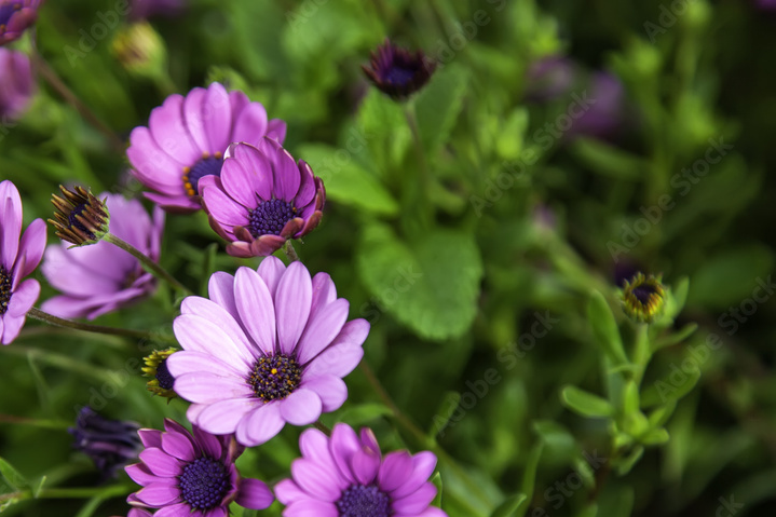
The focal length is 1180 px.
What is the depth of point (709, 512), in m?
0.459
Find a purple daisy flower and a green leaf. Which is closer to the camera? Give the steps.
Purple daisy flower: at (266, 350), depth ≈ 30.6 cm
Green leaf: at (423, 279), depth ≈ 38.4 cm
Compare the depths: 30.6 < 38.4
Closer to the camera: purple daisy flower
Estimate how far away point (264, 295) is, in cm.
29.8
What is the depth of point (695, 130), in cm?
44.8
